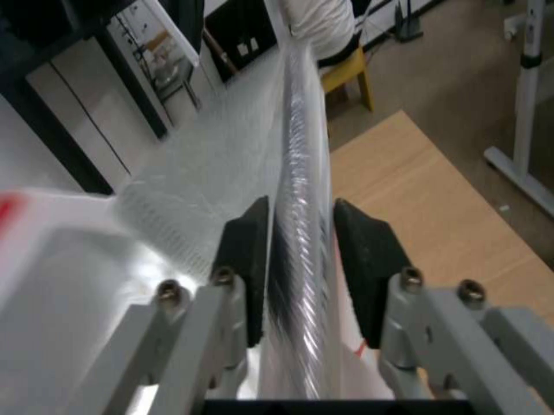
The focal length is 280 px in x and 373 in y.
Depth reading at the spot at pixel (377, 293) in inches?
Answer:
3.4
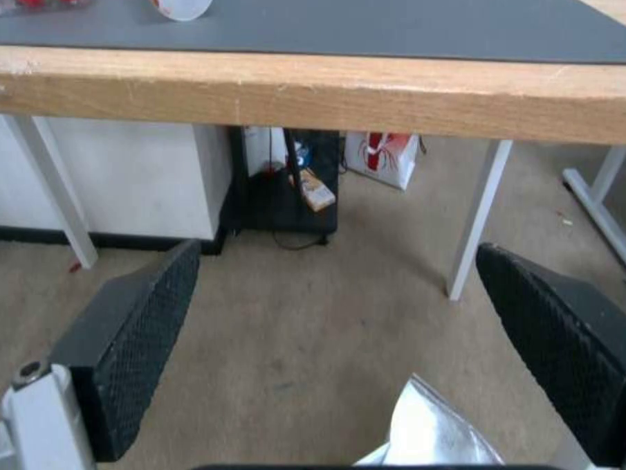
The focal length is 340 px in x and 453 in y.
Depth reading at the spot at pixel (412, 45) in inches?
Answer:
9.0
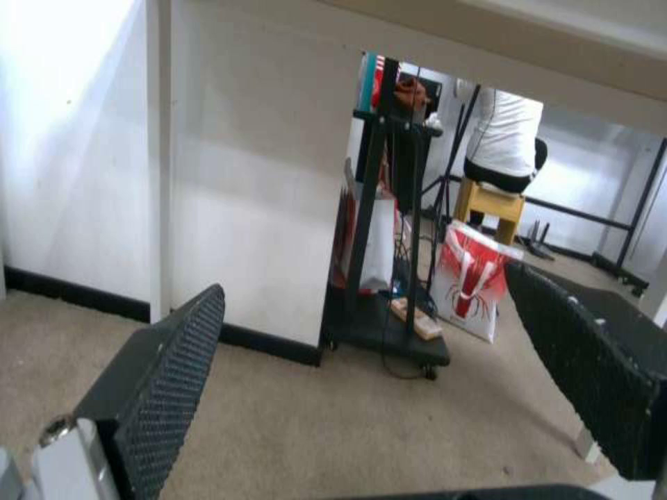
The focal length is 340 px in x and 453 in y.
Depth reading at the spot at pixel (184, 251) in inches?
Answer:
36.4
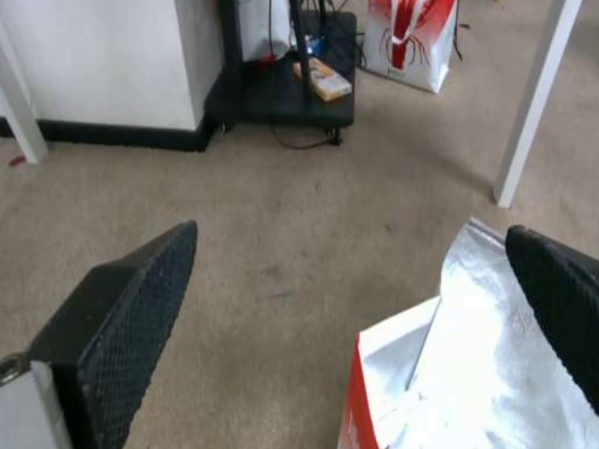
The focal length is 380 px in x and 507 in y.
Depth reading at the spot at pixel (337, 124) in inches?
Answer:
40.7
